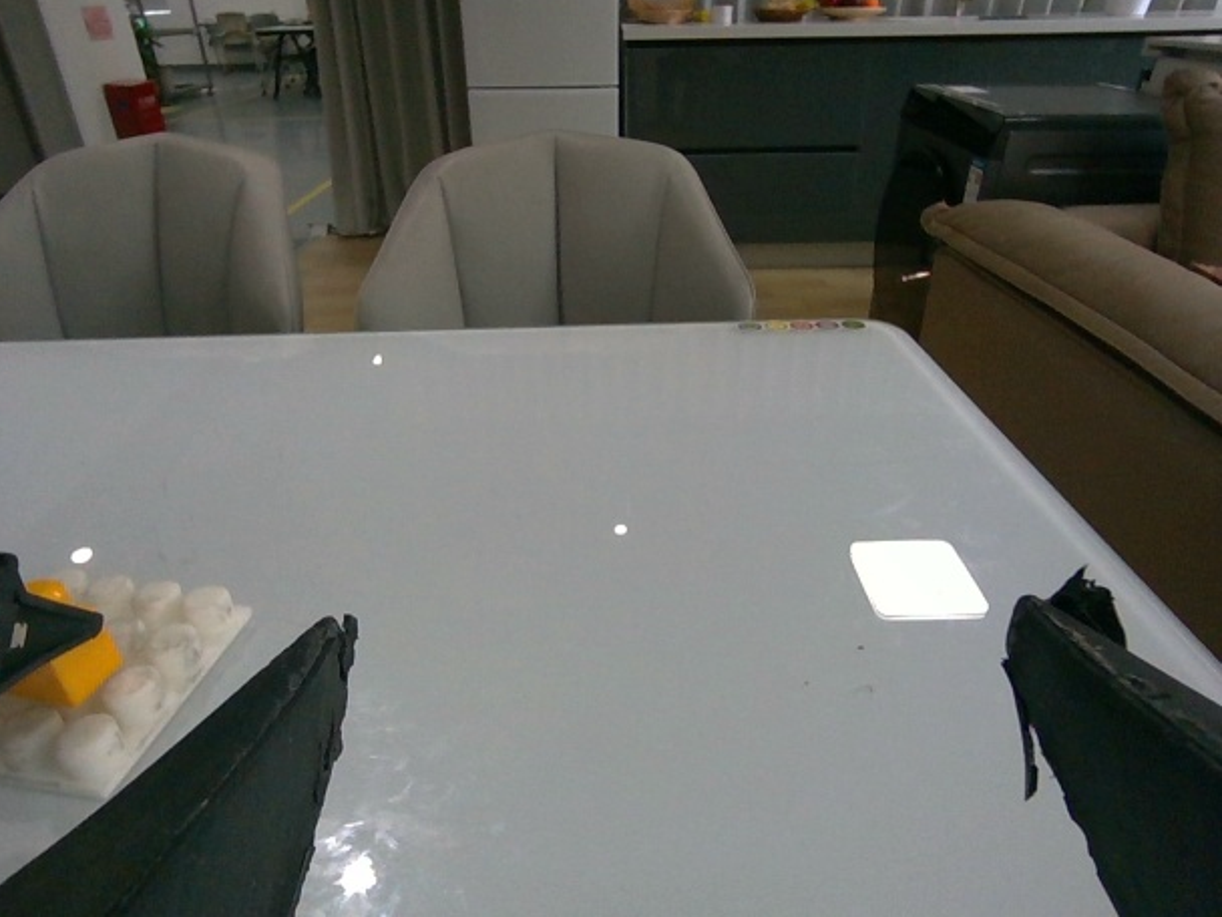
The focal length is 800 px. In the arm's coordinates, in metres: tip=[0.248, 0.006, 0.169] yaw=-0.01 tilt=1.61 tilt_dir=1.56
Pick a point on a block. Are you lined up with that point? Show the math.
Block: at (69, 668)
Spot straight below the gripper: below the picture
Gap right in the picture ≈ -0.258 m
Gap up in the picture ≈ 0.205 m
Picture right, in the arm's axes = (cos(yaw), sin(yaw)) = (cos(-0.01), sin(-0.01)) = (1.000, -0.010)
Picture up, in the arm's axes = (-sin(yaw), cos(yaw)) = (0.010, 1.000)
Move = gap right × picture right + gap up × picture up = -0.258 × (1.000, -0.010) + 0.205 × (0.010, 1.000) = (-0.256, 0.208) m
Goal = tip + move = (0.248, 0.006) + (-0.256, 0.208) = (-0.008, 0.214) m
Length of the move = √((-0.256)² + 0.208²) = 0.330 m
Lined up (within 0.02 m)? 0.330 ≥ 0.02, so no
